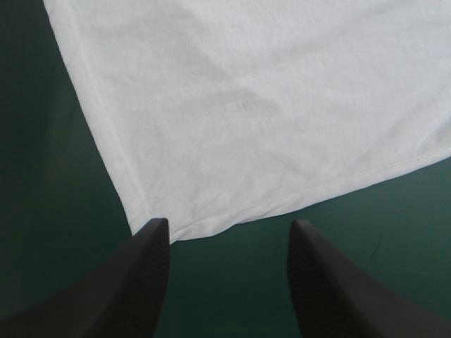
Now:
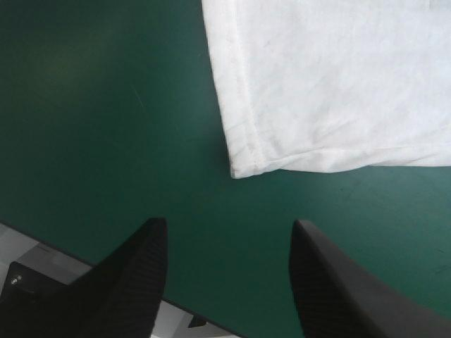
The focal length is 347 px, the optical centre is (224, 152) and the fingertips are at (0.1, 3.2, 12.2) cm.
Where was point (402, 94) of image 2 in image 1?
[245, 168]
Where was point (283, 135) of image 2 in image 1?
[172, 216]
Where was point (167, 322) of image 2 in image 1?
out of view
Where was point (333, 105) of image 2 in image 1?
[202, 186]
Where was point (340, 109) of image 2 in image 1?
[207, 188]
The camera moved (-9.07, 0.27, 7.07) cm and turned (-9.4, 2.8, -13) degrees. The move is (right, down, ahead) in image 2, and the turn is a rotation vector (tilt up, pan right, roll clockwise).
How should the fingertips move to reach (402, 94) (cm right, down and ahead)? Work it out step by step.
Match in image 1: (245, 168)
Lens distortion: small
With the camera's turn undone = (245, 168) rotated by (9.4, -2.8, 13) degrees = (230, 114)
Shift in x = 230 - 402 = -172 px
Pixels from centre = 230 - 224 = 6 px
Depth = (focal length * move right - pixels from centre * move ahead) / shift = (347 * (-9.07) - 6 * 7.07) / (-172) = (-3147.29 - 42.42) / (-172) = -3189.71 / (-172) = 18.5 cm
Right of the camera = (x - centre x) * depth / focal length = (402 - 224) * 18.5 / 347 = 9.5 cm
Down from the camera = (y - centre y) * depth / focal length = (94 - 152) * 18.5 / 347 = -3.1 cm
Offset = (right, down, depth) - fingertips = (9.5, -3.1, 18.5) - (0.1, 3.2, 12.2) = (9.4, -6.3, 6.3) cm
Would closing now pinch that exact spot? no
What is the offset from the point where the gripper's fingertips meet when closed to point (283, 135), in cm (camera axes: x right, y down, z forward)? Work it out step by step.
Match in image 1: (172, 216)
Lens distortion: small
With the camera's turn undone = (172, 216) rotated by (9.4, -2.8, 13) degrees = (149, 144)
Shift in x = 149 - 283 = -134 px
Pixels from centre = 149 - 224 = -75 px
Depth = (focal length * move right - pixels from centre * move ahead) / shift = (347 * (-9.07) - (-75) * 7.07) / (-134) = (-3147.29 - (-530.25)) / (-134) = -2617.04 / (-134) = 19.5 cm
Right of the camera = (x - centre x) * depth / focal length = (283 - 224) * 19.5 / 347 = 3.3 cm
Down from the camera = (y - centre y) * depth / focal length = (135 - 152) * 19.5 / 347 = -1.0 cm
Offset = (right, down, depth) - fingertips = (3.3, -1.0, 19.5) - (0.1, 3.2, 12.2) = (3.2, -4.2, 7.3) cm
Would closing now pinch that exact spot? no
